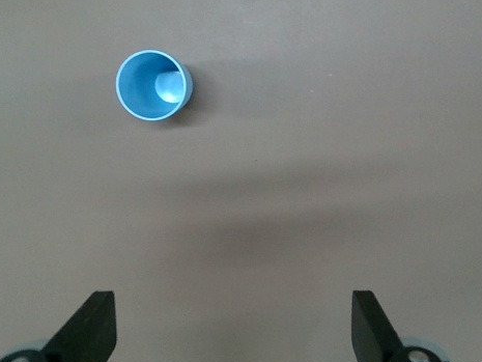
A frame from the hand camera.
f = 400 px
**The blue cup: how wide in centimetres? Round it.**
10cm

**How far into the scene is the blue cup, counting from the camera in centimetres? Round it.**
55cm

